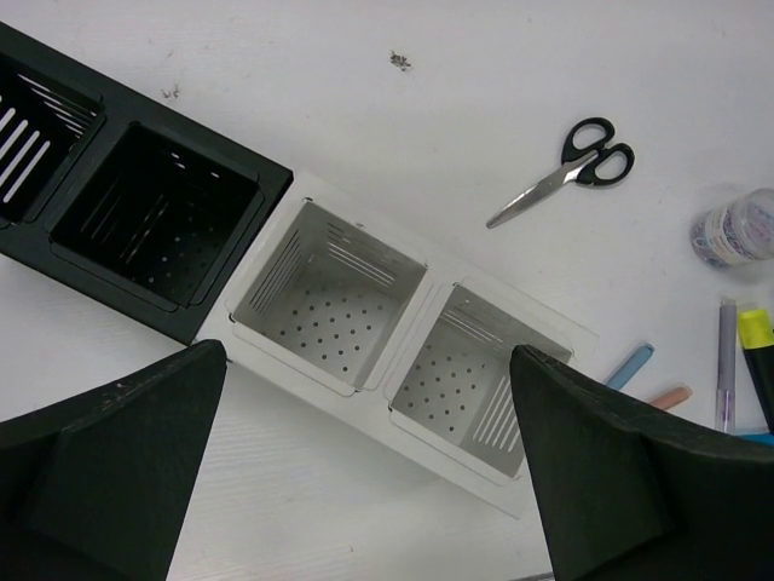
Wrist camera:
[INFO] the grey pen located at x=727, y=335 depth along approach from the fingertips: 152 mm
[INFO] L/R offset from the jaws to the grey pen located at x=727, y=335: right 305 mm
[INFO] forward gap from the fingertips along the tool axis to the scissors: 281 mm
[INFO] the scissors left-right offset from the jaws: right 184 mm
